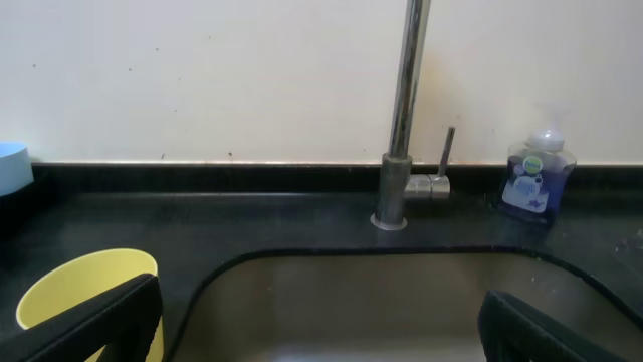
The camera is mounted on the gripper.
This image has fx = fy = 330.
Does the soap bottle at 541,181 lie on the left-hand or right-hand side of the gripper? Looks like right.
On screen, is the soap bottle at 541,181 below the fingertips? No.
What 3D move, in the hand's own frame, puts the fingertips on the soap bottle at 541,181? You'd move 287 mm to the right, 129 mm down and 316 mm forward.
